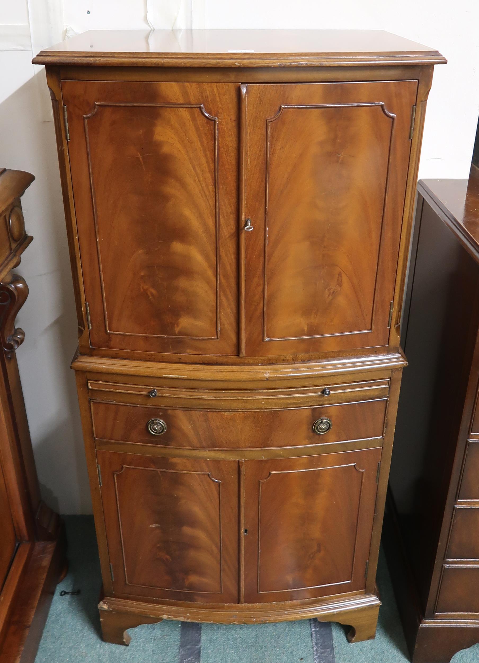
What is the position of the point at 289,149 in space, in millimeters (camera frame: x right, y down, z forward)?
(90, -328, 1073)

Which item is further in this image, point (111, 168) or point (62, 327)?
point (62, 327)

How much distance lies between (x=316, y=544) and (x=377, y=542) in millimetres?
161

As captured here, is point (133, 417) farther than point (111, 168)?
Yes

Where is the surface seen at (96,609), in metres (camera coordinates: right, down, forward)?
(-0.41, 0.80, 1.71)

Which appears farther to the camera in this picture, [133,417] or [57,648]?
[57,648]

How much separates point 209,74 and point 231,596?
1233mm

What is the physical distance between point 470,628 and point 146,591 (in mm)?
833

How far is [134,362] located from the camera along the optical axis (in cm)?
128

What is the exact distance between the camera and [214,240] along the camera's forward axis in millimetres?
1146

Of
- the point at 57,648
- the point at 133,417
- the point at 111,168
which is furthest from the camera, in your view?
the point at 57,648

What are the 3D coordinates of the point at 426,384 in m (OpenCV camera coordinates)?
(0.48, 0.14, 1.52)

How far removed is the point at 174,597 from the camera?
1.55m

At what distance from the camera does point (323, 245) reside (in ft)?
3.81

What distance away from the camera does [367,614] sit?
5.19 feet

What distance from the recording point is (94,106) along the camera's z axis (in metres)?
1.06

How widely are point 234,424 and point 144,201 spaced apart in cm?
52

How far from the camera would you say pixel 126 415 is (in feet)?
4.38

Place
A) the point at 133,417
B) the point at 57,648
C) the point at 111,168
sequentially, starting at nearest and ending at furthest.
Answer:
the point at 111,168 → the point at 133,417 → the point at 57,648

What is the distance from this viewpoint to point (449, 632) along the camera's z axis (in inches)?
59.7

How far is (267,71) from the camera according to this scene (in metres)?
1.01

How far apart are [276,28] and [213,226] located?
58 cm

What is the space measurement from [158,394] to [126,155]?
0.50m
